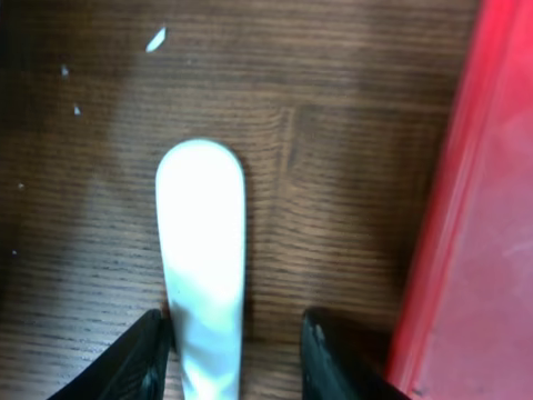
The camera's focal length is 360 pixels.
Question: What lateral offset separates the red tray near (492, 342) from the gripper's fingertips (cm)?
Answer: right 7.0

